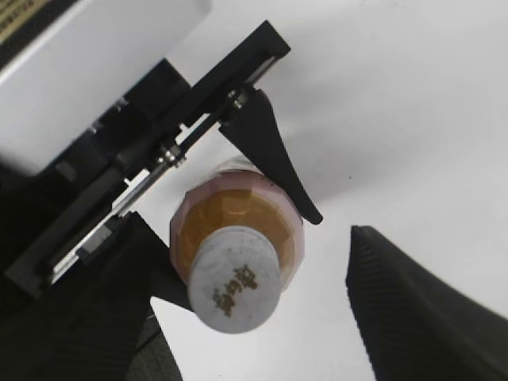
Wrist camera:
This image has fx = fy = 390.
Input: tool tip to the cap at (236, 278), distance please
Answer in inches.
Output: 0.3
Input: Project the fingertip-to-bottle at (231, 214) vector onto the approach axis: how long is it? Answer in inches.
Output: 1.5
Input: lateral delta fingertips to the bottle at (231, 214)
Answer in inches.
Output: left: 0.3
